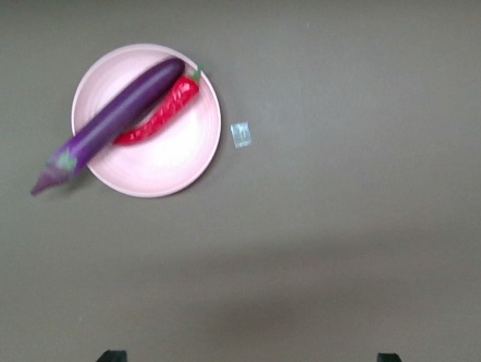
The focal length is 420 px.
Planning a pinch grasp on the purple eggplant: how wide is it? ~34 millimeters.
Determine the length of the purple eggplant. ~256 millimeters.
